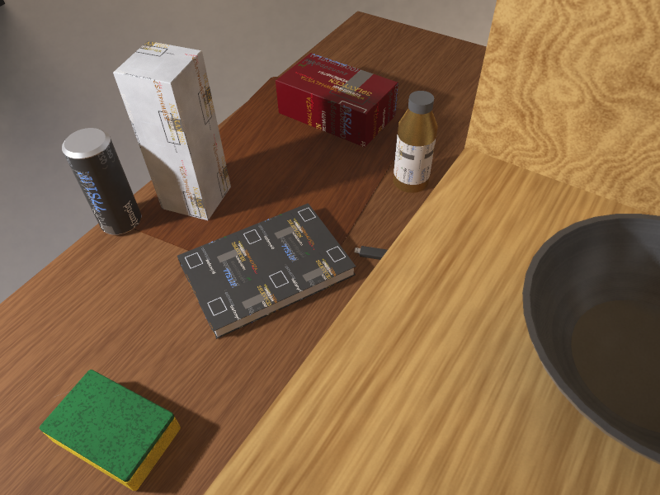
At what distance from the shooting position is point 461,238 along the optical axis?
29.2 centimetres

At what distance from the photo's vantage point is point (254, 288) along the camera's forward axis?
0.617m

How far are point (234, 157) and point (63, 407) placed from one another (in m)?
0.413

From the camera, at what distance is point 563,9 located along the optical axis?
0.257 metres

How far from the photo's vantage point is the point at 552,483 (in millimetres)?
210

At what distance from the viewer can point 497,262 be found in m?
0.281

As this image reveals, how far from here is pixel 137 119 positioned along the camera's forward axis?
24.05 inches

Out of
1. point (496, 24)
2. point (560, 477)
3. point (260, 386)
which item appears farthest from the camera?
point (260, 386)

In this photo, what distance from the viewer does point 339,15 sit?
2352 mm

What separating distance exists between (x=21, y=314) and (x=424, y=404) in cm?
55.4

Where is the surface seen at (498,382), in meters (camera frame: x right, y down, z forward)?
(0.074, 0.059, 0.237)

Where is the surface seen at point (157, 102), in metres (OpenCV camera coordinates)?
(-0.184, -0.155, 0.581)

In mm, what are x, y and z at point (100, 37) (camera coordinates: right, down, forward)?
(-959, -877, 2261)

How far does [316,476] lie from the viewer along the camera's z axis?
0.698 feet

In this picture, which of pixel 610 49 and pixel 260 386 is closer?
pixel 610 49

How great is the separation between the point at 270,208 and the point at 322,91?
0.202m

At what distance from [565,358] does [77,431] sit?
0.441 metres

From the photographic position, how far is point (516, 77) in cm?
29.2

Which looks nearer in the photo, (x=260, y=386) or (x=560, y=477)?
(x=560, y=477)

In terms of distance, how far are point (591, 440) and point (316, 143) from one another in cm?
64.8

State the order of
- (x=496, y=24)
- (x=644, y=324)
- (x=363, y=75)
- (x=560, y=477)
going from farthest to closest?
(x=363, y=75) > (x=496, y=24) > (x=644, y=324) > (x=560, y=477)

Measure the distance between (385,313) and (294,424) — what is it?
69mm

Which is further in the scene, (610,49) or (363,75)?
(363,75)
